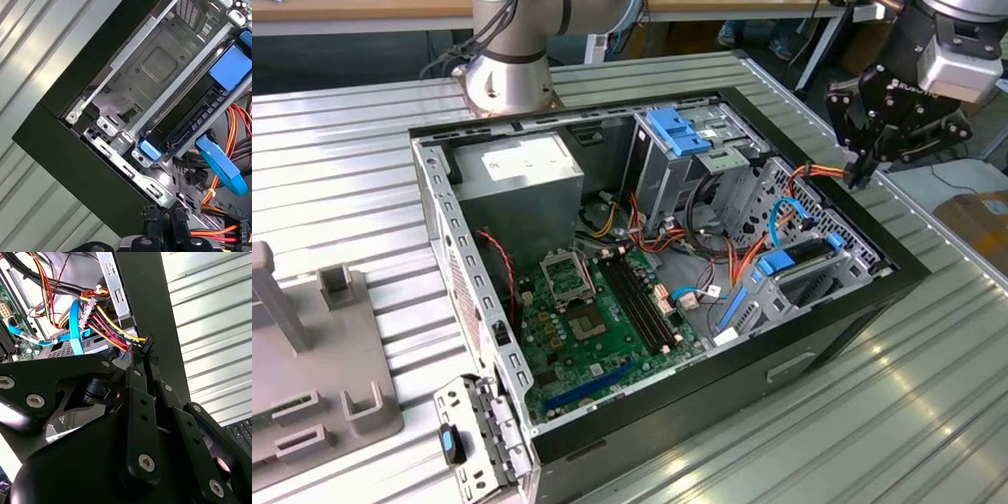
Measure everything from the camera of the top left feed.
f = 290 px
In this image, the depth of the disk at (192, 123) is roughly 220 millimetres.
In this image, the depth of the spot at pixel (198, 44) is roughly 349 millimetres.
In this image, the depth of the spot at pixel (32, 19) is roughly 384 millimetres.
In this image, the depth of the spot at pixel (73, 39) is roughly 380 millimetres.
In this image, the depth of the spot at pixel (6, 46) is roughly 395 millimetres.
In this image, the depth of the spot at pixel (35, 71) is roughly 395 millimetres.
